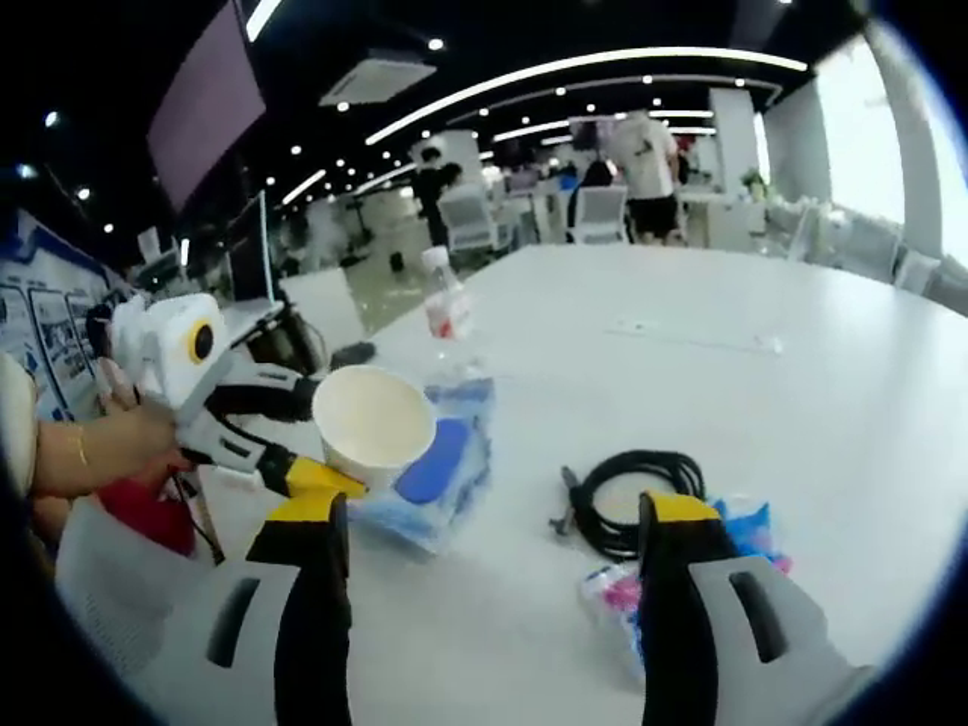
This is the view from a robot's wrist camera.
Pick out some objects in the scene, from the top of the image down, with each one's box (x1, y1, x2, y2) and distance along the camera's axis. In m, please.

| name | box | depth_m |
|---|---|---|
| black monitor | [569, 116, 616, 151] | 2.479 |
| black monitor | [493, 138, 535, 169] | 2.997 |
| white office chair | [439, 185, 501, 254] | 2.750 |
| white office chair | [572, 186, 628, 244] | 2.184 |
| black monitor | [227, 192, 275, 302] | 0.521 |
| clear plastic bottle | [422, 247, 484, 384] | 0.392 |
| blue plastic package | [349, 378, 495, 554] | 0.267 |
| coiled black cable | [563, 449, 706, 561] | 0.189 |

